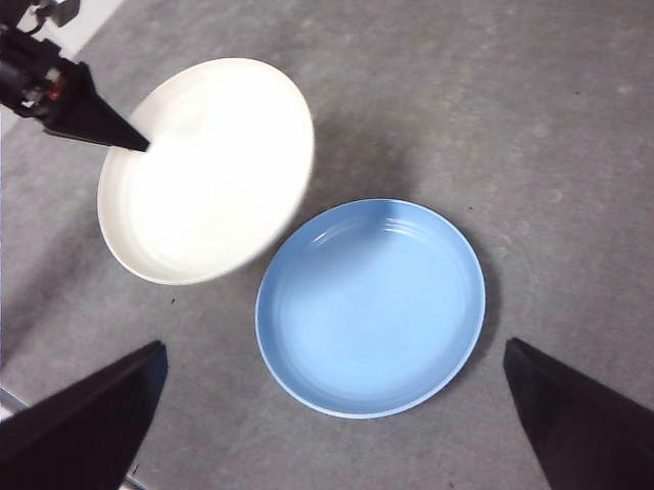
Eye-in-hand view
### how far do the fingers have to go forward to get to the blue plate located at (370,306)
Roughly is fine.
Roughly 25 centimeters ahead of the tips.

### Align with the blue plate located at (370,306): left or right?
My answer: right.

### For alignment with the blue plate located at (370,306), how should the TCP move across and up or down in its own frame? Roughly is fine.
It's 3 centimeters right and 13 centimeters down in the gripper's frame.

